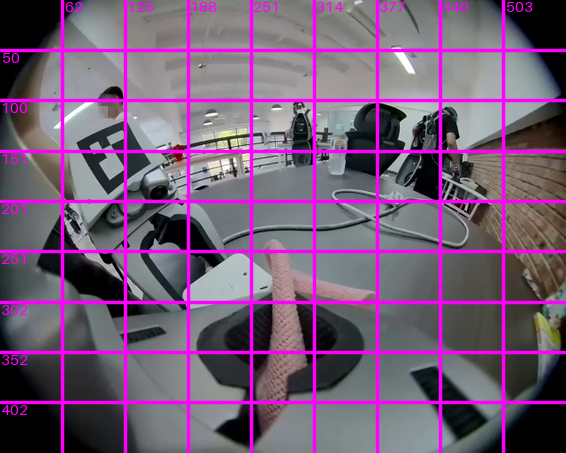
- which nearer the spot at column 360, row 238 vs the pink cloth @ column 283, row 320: the pink cloth @ column 283, row 320
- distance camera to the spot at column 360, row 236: 21.4cm
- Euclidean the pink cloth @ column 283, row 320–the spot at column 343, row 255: 14.1cm
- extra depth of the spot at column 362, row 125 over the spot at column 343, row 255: 33.9cm
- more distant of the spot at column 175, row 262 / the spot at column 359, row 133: the spot at column 359, row 133
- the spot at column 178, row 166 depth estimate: 141.6cm
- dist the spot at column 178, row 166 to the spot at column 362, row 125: 205.5cm
